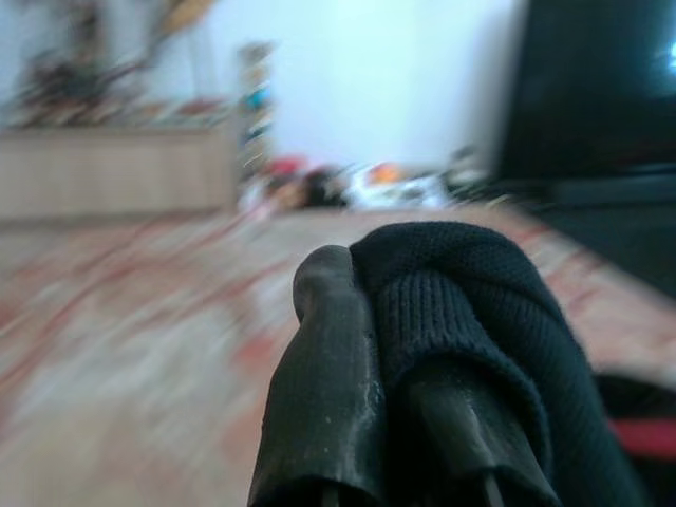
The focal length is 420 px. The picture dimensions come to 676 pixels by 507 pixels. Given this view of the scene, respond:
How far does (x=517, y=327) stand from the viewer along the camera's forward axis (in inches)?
2.83

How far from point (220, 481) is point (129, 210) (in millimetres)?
692

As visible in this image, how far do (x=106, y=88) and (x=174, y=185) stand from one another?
321mm

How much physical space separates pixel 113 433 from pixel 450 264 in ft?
1.065

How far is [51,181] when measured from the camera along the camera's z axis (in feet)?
2.620

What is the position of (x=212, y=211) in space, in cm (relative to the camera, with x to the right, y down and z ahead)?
(-25.0, -9.1, 85.6)

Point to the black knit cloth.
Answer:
(465, 318)

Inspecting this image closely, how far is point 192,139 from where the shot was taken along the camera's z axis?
803 mm

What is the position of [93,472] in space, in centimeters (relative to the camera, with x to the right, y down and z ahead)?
(-16.3, 14.4, 28.3)

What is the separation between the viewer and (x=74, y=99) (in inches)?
31.74

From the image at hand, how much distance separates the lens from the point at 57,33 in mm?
925

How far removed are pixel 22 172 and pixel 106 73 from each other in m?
0.304

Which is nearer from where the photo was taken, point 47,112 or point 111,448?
point 111,448

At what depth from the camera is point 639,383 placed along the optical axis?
26.9 centimetres

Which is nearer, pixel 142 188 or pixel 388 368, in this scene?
pixel 388 368

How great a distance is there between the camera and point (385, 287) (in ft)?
0.253

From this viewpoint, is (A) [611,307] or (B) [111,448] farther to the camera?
(A) [611,307]

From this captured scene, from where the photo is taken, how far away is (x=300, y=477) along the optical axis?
64 millimetres
